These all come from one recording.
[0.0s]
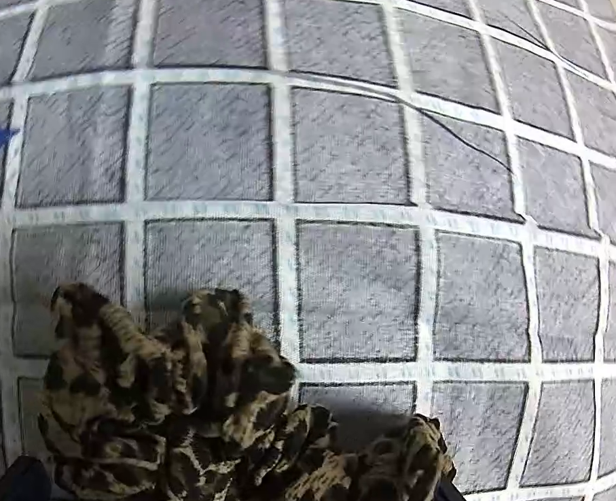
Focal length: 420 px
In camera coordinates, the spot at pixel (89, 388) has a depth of 77 millimeters.
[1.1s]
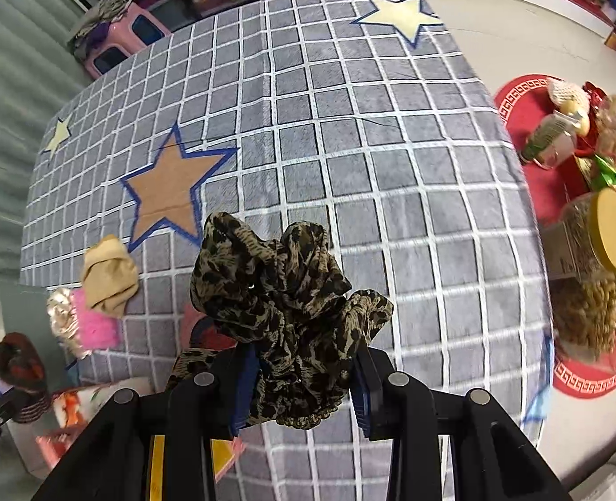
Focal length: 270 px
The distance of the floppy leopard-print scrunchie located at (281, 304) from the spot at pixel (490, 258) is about 184 millimeters.
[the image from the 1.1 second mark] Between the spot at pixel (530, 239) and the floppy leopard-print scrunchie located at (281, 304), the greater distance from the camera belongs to the spot at pixel (530, 239).
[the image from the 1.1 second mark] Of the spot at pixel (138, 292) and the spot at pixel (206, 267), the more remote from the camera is the spot at pixel (138, 292).
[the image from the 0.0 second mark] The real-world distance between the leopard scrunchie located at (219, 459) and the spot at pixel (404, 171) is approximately 81 millimeters.
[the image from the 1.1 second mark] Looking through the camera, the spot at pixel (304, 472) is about 184 millimeters away.
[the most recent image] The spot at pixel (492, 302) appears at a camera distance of 183 millimeters.
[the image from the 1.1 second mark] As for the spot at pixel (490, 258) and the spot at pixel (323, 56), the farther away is the spot at pixel (323, 56).
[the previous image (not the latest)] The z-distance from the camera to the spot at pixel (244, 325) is 91 millimeters.
